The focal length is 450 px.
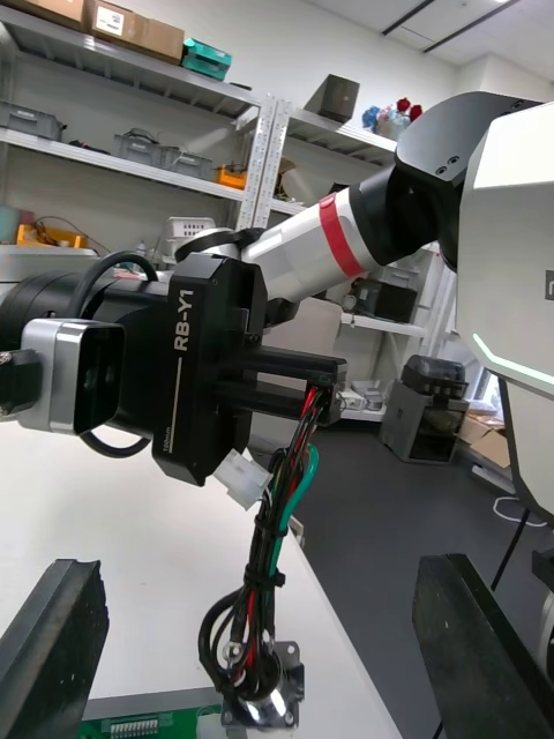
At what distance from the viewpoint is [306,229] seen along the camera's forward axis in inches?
18.02

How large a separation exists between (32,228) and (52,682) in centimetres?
292.3

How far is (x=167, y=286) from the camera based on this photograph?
213 millimetres

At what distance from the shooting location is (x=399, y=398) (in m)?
3.624

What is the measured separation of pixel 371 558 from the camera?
2148 millimetres

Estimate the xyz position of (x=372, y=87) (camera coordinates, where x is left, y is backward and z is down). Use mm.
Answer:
(-691, -3131, -1960)

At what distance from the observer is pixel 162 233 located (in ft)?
9.729

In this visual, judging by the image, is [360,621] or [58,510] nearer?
[58,510]

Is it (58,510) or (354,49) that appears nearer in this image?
(58,510)

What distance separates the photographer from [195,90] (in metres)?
2.610

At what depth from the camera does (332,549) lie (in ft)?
7.075

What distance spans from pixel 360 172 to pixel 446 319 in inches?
56.66

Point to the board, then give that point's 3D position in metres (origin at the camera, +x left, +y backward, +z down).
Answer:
[151,706], at (0.061, -0.225, 0.170)

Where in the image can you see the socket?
(264, 703)

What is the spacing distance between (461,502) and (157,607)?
287.7cm

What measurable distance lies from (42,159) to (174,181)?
0.800 m

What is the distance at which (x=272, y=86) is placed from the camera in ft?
9.602

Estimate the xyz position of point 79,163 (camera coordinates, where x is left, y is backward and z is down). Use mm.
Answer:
(1165, -2696, -1228)

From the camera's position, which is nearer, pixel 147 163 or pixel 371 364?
pixel 147 163
